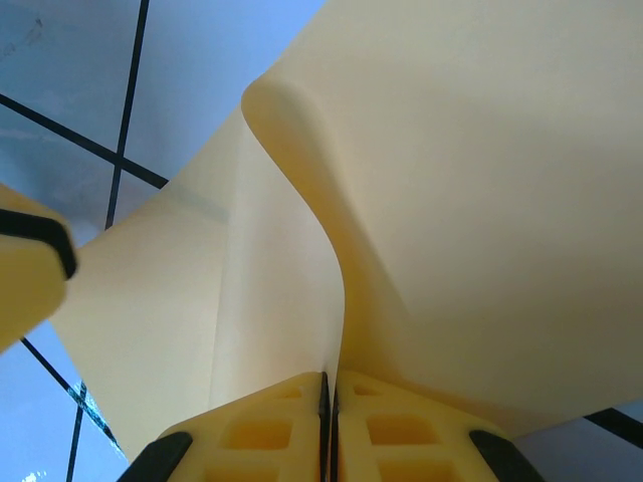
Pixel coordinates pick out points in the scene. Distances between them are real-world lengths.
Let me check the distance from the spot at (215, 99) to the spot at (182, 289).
About 5.6 centimeters.
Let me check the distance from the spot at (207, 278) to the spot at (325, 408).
About 5.3 centimeters.
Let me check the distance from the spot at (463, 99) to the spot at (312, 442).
About 6.5 centimeters.
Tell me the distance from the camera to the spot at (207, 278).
About 11.3 centimeters.
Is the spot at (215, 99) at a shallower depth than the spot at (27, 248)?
No.
